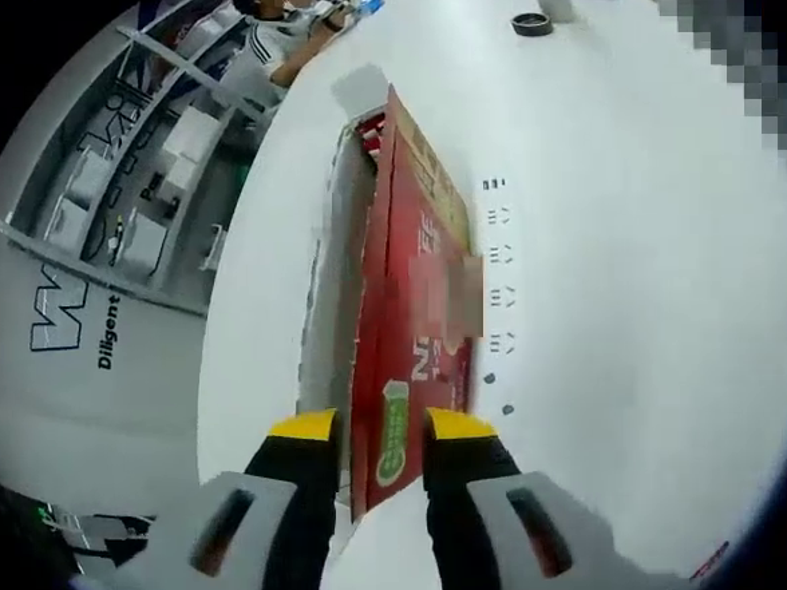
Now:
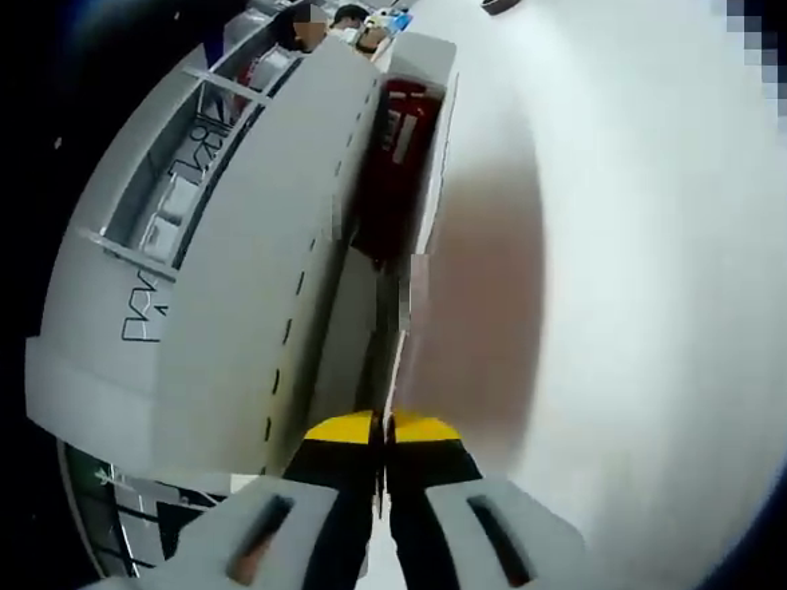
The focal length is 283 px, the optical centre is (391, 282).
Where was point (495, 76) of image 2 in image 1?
[550, 110]
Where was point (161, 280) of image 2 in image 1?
[66, 275]
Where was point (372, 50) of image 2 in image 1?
[339, 28]
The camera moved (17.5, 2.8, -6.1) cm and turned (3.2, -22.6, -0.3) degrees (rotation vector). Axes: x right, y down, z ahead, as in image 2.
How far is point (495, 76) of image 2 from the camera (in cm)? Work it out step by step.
Match in image 1: (550, 110)
Lens distortion: too large to triangulate
Depth: about 24.2 cm
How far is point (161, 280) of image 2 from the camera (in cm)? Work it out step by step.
Match in image 1: (66, 275)
Lens distortion: too large to triangulate
Depth: about 175.3 cm
